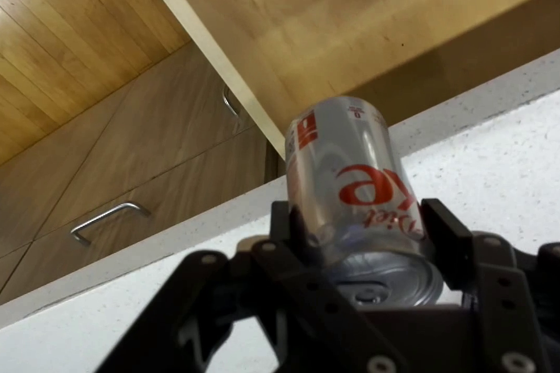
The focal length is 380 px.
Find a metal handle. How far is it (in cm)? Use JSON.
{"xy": [127, 204], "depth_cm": 43.3}
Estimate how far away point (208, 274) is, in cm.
10.9
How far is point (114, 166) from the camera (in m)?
0.635
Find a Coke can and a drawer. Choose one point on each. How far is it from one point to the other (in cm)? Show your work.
Coke can: pixel (351, 195), depth ≈ 14.1 cm
Drawer: pixel (221, 174), depth ≈ 42.7 cm
Offset across the image ≈ 9.7 cm
Depth offset = 42.7 − 14.1 = 28.6 cm
Straight-line distance = √(offset across the image² + depth offset²) = √(9.7² + 28.6²) = 30.2 cm
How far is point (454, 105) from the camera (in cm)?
24.8
